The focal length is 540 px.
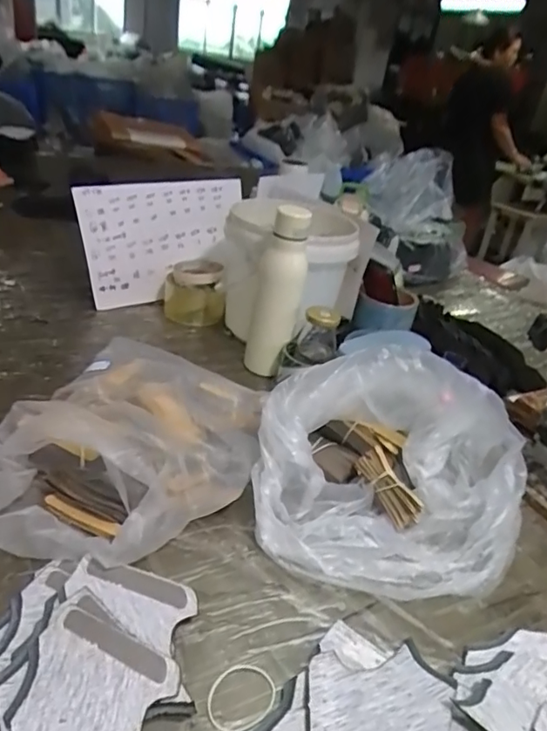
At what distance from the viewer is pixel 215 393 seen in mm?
638

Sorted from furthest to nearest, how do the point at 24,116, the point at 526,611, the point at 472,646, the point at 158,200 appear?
the point at 24,116, the point at 158,200, the point at 526,611, the point at 472,646

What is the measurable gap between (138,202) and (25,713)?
2.489ft

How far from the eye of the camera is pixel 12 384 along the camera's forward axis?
67.2cm

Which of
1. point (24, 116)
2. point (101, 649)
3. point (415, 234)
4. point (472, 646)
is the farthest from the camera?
point (24, 116)

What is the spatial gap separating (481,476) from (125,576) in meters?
0.385

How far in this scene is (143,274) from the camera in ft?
3.093

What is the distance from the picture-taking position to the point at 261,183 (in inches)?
41.33

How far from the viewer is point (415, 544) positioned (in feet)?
1.828

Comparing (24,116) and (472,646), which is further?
(24,116)

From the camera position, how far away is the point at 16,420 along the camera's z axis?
0.534 metres

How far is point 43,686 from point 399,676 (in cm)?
26.0

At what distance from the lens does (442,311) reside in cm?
97.4

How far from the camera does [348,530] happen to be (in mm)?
526

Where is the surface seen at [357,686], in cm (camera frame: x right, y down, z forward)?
(6.3, 24.2, 40.9)

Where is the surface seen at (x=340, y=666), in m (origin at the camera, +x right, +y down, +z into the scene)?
(0.052, 0.235, 0.425)

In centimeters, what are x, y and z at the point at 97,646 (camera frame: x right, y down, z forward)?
(-12.9, 20.5, 39.6)

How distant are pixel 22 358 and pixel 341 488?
462mm

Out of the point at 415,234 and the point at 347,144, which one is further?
the point at 347,144

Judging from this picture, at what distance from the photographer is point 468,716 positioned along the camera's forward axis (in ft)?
1.279

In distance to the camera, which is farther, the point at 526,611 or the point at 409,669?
the point at 526,611

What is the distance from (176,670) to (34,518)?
163 mm

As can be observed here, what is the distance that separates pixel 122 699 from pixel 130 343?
1.469 ft
